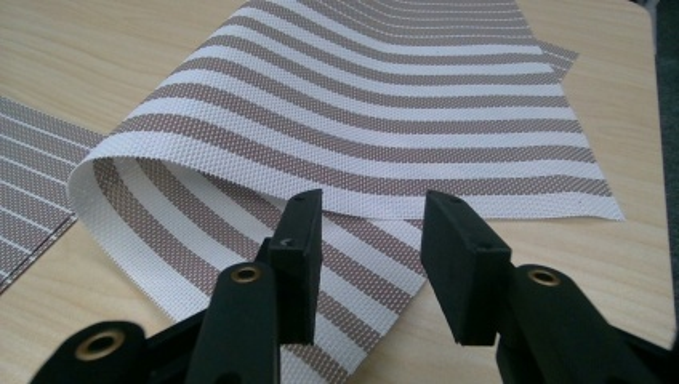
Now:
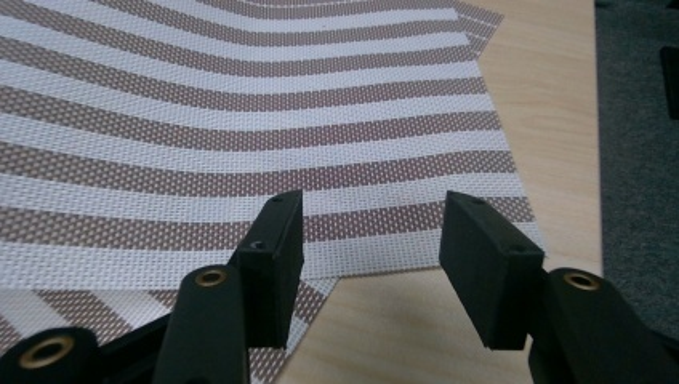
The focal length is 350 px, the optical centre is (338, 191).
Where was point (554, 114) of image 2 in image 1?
[624, 125]
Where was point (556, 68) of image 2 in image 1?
[624, 93]
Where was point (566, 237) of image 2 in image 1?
[638, 209]
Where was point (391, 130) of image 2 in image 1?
[497, 127]
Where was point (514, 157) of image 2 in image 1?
[594, 153]
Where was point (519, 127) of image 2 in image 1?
[596, 132]
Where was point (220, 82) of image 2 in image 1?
[362, 85]
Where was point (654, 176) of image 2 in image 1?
out of view
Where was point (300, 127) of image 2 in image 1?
[427, 120]
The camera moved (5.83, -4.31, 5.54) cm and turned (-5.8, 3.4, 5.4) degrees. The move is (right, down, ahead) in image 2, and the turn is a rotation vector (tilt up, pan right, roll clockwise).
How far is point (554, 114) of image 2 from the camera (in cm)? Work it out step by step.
Match in image 1: (624, 125)
Lens distortion: small
With the camera's turn undone = (624, 125) rotated by (5.8, -3.4, -5.4) degrees = (589, 66)
Disparity in y = 66 - 114 = -48 px
Pixels from centre = 66 - 191 = -125 px
Depth = (focal length × move down - pixels from centre × move ahead) / disparity = (350 × (-4.31) - (-125) × 5.54) / (-48) = (-1508.5 - (-692.5)) / (-48) = -816 / (-48) = 17.0 cm
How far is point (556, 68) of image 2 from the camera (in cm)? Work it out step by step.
Match in image 1: (624, 93)
Lens distortion: small
With the camera's turn undone = (624, 93) rotated by (5.8, -3.4, -5.4) degrees = (589, 33)
Disparity in y = 33 - 68 = -35 px
Pixels from centre = 33 - 191 = -158 px
Depth = (focal length × move down - pixels from centre × move ahead) / disparity = (350 × (-4.31) - (-158) × 5.54) / (-35) = (-1508.5 - (-875.32)) / (-35) = -633.18 / (-35) = 18.1 cm
